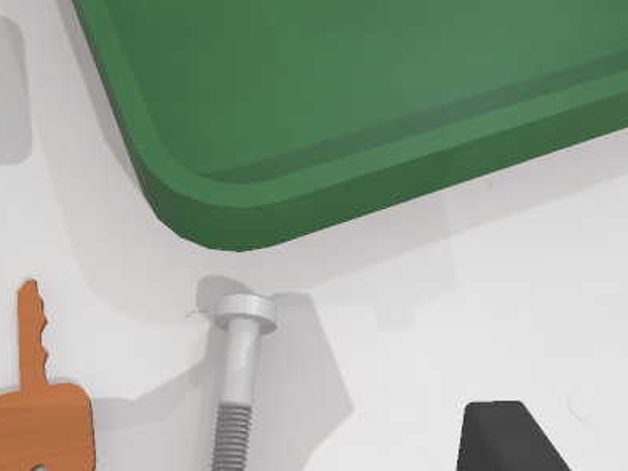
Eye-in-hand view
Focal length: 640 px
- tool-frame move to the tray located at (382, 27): right: 6.0 cm, up: 6.2 cm, forward: 13.4 cm
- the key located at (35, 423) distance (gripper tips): 5.5 cm
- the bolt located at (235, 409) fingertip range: 3.8 cm
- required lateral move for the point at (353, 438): right
